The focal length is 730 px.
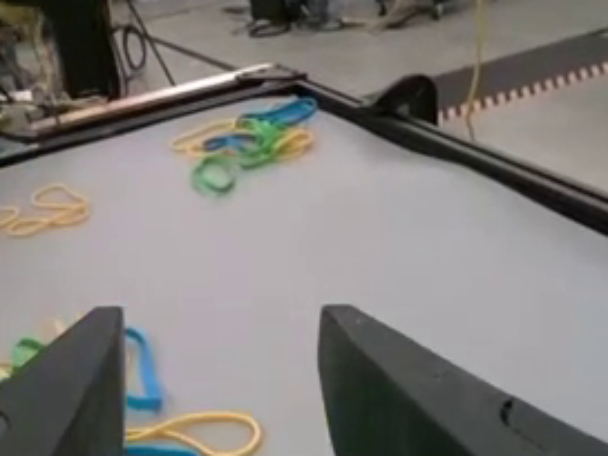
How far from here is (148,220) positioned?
540 millimetres

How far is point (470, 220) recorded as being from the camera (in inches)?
19.34

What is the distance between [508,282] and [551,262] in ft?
0.105

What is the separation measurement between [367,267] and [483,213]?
0.094 meters

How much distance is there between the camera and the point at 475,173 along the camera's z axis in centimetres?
55.4

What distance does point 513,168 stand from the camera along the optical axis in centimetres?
52.8

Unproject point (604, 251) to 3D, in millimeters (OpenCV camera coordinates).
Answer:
(160, 13, 440)

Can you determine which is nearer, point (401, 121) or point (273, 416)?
point (273, 416)

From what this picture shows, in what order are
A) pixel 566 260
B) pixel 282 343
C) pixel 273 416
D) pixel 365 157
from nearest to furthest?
pixel 273 416 → pixel 282 343 → pixel 566 260 → pixel 365 157

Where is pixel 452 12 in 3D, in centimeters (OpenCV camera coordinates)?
(80.7, -121.7, 433.0)

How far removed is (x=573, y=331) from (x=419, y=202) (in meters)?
0.169

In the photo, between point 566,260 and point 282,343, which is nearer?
point 282,343

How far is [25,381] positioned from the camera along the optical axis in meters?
0.074

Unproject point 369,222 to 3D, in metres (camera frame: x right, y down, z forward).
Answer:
(0.041, -0.004, 0.502)

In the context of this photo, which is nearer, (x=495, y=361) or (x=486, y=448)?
(x=486, y=448)

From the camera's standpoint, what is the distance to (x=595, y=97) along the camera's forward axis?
299.1 centimetres

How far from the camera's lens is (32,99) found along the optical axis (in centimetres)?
76.6

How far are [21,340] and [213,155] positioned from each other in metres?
0.306

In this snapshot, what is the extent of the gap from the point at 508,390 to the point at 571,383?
0.084 feet

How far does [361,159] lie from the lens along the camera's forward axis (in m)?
0.601

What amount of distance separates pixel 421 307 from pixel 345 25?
412.1 centimetres

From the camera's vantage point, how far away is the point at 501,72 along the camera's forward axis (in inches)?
131.06

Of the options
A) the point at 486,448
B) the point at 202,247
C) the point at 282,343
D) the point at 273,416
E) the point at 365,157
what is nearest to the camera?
the point at 486,448
